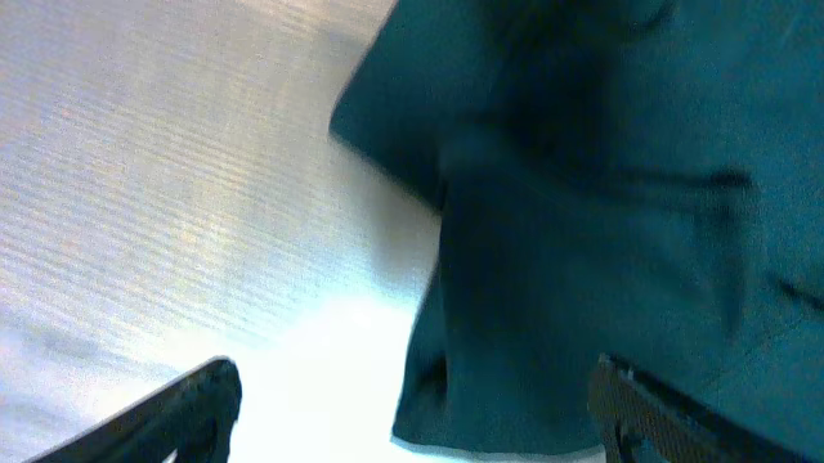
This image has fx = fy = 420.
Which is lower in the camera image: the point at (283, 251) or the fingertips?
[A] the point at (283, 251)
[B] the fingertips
[B]
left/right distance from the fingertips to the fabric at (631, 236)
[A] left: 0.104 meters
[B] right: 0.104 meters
[B]
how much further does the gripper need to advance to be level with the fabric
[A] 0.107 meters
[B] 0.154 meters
[A]
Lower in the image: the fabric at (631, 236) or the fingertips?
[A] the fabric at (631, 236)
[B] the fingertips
[B]
